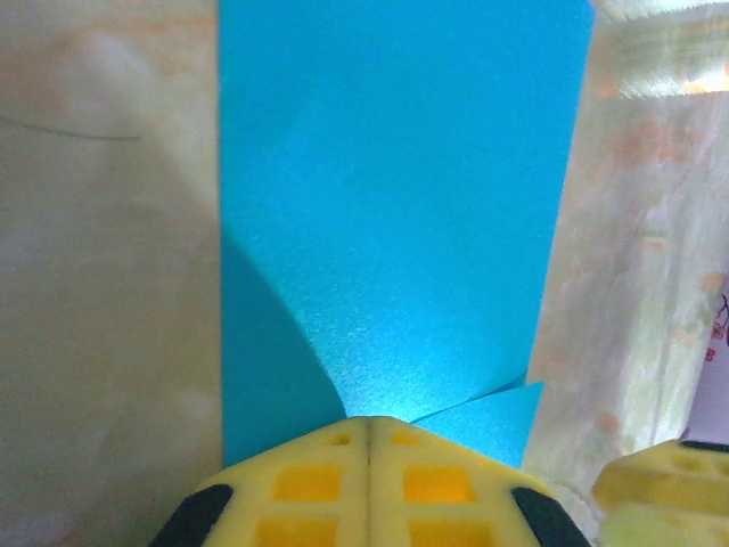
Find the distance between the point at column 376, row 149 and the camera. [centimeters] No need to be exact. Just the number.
8

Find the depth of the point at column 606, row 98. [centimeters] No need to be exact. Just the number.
15

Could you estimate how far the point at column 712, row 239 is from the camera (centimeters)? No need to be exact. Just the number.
38

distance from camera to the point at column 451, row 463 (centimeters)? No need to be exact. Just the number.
7

